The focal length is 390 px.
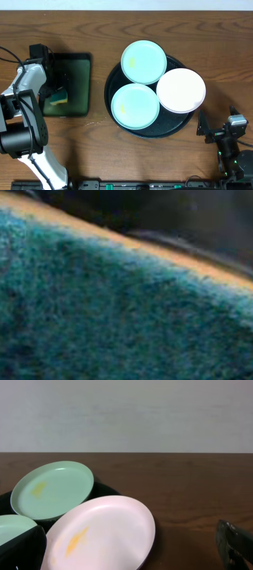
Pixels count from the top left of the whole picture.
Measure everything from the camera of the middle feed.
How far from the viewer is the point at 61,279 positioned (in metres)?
0.058

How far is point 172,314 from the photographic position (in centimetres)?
6.0

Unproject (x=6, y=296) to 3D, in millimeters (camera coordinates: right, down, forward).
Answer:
(-19, 2, 58)

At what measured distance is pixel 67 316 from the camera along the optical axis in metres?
0.059

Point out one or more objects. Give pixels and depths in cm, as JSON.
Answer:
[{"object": "sponge", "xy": [64, 369], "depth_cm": 6.1}]

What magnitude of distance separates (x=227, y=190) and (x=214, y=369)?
0.139ft

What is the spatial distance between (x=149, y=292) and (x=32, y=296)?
0.018 meters

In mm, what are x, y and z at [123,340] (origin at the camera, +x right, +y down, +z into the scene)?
(-1, 9, 61)

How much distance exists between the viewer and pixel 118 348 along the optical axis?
6.1 centimetres

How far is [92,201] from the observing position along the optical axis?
0.271 feet

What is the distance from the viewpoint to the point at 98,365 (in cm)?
6.1

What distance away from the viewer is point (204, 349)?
0.202ft

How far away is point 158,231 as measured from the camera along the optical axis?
0.285 feet
